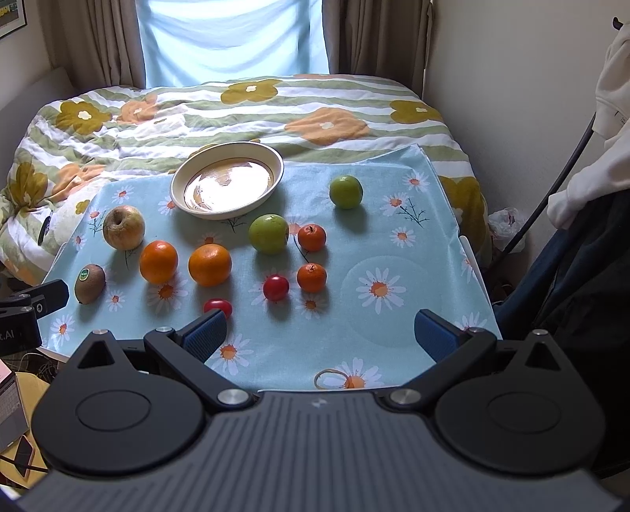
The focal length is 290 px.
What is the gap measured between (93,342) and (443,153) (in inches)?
36.90

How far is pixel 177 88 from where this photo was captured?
121.1 centimetres

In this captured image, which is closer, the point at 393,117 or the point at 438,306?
the point at 438,306

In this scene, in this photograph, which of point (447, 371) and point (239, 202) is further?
point (239, 202)

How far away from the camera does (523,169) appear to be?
2.520 ft

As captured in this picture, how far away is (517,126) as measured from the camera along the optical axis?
753mm

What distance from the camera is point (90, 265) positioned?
1.144 ft

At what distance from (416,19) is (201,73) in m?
1.260

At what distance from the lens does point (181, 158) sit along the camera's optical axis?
88.3 centimetres

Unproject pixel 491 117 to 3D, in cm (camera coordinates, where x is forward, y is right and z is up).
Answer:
(88.1, 64.6, 46.8)

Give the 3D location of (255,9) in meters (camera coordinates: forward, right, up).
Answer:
(1.212, -0.346, 1.293)

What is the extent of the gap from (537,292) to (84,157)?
1506 millimetres

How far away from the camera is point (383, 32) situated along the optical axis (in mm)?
1218

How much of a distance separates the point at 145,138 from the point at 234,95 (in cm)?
42.6

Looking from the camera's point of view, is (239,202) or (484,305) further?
(239,202)

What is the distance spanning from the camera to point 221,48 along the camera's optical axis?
4.472 ft

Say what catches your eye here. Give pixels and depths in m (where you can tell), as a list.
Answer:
- dark cable (562, 178)
- rubber band (329, 379)
- wrinkled apple (123, 227): 0.368 m
- empty cream bowl (276, 158): 0.498 m
- kiwi (89, 284): 0.331 m

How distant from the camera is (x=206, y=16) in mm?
1197
